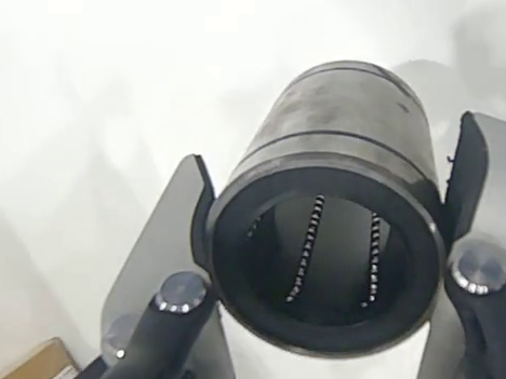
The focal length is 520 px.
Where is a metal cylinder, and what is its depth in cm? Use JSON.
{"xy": [328, 244], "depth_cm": 11.9}
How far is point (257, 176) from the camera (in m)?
0.10
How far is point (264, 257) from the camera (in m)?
0.11
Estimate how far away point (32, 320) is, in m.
0.34
